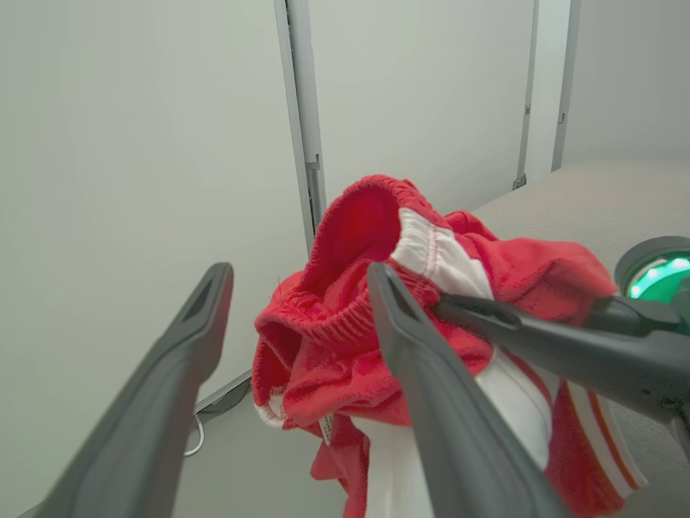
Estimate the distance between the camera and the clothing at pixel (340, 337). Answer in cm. around 13.7 cm
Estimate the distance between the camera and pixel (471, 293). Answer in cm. around 13.4 cm
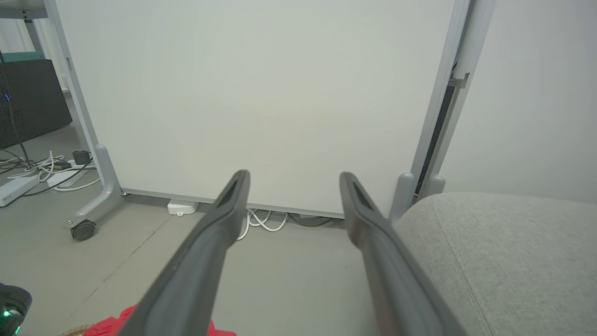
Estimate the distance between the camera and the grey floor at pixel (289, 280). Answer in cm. around 60.5 cm
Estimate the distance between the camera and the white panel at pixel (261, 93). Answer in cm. around 59.0 cm
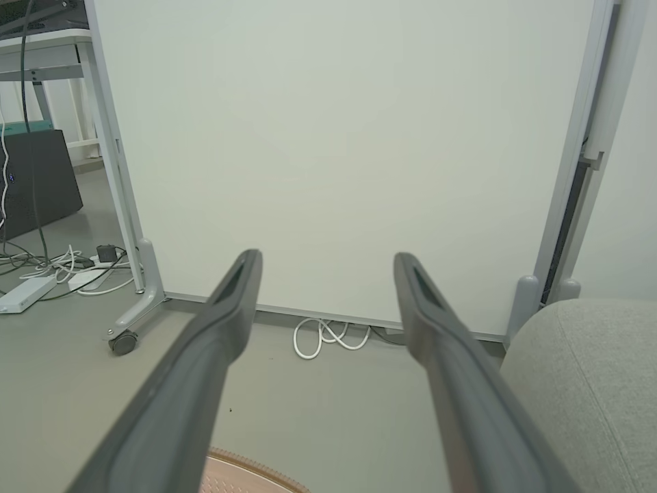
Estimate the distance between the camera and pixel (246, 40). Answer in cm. around 65.9 cm
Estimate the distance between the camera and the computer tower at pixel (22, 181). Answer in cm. around 157.7 cm
